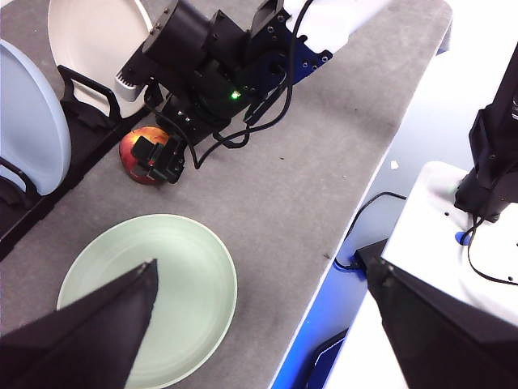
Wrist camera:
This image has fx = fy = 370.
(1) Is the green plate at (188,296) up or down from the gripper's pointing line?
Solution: Down.
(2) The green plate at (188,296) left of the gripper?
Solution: Yes.
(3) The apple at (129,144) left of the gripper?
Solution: Yes.
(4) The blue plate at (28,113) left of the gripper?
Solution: Yes.
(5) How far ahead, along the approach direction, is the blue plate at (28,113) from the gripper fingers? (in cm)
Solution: 34.4 centimetres.
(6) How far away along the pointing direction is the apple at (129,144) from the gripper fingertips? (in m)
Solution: 0.351 metres.
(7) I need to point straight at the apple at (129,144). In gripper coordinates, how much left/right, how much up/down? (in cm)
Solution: Left: 17.4 centimetres, then down: 3.3 centimetres.
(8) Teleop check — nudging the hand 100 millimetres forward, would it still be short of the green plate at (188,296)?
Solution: Yes.
